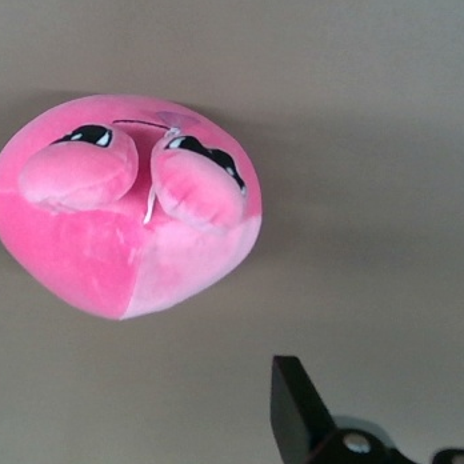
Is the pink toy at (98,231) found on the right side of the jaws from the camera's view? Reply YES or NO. NO.
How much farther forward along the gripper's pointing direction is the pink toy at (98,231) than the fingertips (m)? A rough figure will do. 0.13 meters.
